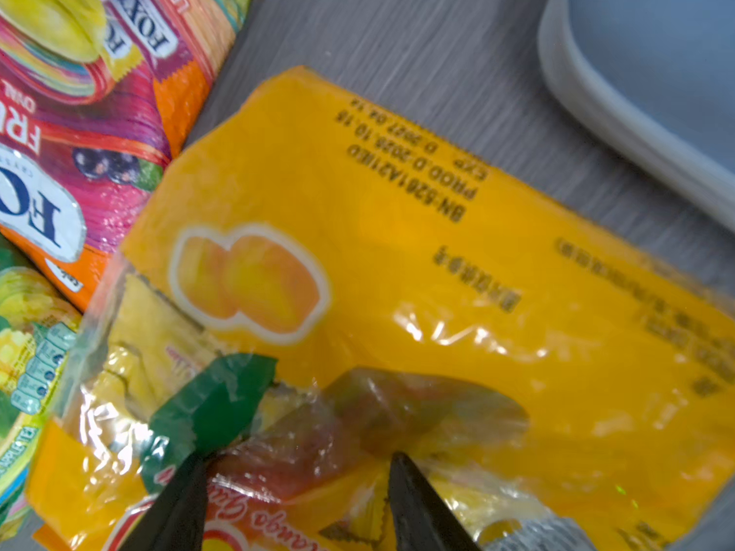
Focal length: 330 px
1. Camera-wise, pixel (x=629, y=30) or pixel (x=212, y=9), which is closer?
Pixel (x=629, y=30).
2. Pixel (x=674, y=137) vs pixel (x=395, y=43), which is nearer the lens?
Pixel (x=674, y=137).
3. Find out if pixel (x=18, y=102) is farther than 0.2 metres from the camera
Nope.
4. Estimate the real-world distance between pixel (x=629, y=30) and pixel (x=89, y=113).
Roughly 0.163 metres.
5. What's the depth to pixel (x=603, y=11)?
Roughly 0.090 metres.
